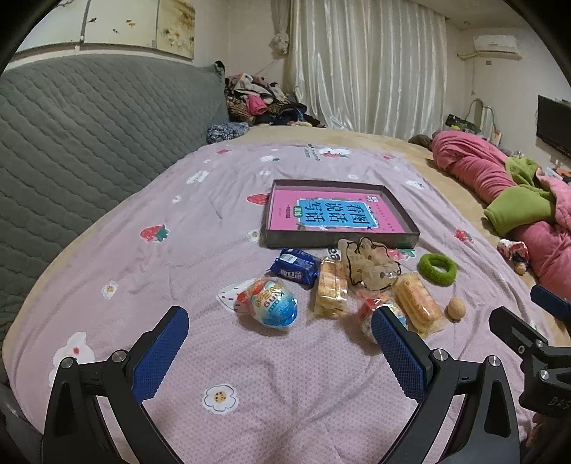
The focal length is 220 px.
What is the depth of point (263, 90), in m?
1.661
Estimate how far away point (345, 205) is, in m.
0.506
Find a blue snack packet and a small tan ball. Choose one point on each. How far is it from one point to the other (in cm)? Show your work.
Blue snack packet: at (298, 270), depth ≈ 31.2 cm
Small tan ball: at (456, 308), depth ≈ 23.3 cm
Gap across the image ≈ 23.5 cm
Depth gap = 31.2 - 23.3 = 7.9 cm
Straight-line distance = √(gap across the image² + depth gap²) = √(23.5² + 7.9²) = 24.8 cm
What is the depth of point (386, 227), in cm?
43.5
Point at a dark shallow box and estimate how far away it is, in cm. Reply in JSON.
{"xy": [306, 213], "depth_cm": 47.6}
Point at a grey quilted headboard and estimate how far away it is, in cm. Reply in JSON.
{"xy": [137, 127], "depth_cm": 59.9}
